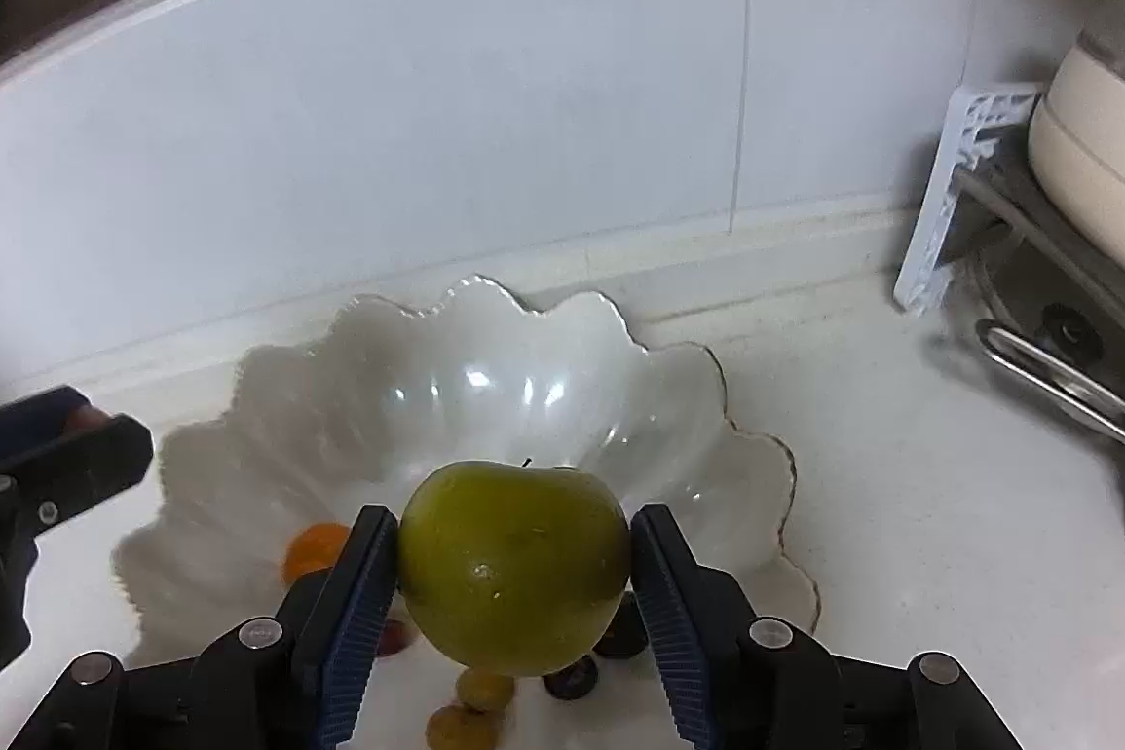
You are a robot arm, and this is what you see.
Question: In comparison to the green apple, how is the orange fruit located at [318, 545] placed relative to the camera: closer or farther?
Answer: Farther.

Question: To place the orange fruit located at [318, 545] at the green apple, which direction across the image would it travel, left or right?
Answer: Right.

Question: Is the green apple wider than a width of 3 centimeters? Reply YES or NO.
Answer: YES.

